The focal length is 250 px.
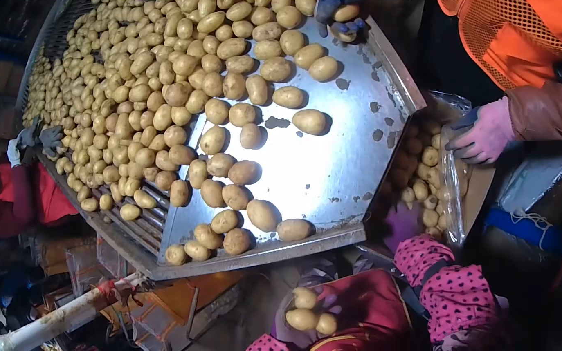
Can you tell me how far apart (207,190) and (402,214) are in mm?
459

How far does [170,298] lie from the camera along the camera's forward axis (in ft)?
2.76

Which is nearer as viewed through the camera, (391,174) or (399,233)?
(399,233)

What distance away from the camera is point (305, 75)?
20.01 inches

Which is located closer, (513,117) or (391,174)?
(513,117)

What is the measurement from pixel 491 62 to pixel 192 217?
0.76 metres

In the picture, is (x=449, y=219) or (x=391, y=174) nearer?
(x=449, y=219)

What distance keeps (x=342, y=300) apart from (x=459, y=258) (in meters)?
0.57

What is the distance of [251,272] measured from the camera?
131.6 centimetres

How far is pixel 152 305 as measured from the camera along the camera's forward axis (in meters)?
0.92

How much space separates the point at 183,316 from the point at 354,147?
0.77 m

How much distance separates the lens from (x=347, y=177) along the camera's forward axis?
0.49 meters

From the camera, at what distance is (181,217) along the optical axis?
1.935ft

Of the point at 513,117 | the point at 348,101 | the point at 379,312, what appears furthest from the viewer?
the point at 379,312

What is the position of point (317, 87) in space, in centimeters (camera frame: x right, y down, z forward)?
(7.3, -18.6, 50.2)

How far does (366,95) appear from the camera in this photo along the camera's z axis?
469mm

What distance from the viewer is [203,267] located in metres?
0.53

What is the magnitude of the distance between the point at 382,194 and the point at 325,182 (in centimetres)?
21.4

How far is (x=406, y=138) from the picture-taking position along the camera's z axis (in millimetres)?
622

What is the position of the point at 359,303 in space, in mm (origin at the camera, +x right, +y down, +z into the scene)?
(198, 334, 572)

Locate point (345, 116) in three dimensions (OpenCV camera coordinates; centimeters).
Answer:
(12.8, -12.0, 48.8)

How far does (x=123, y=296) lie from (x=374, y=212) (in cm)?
69.6

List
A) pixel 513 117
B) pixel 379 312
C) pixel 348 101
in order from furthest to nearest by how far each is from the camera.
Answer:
1. pixel 379 312
2. pixel 348 101
3. pixel 513 117
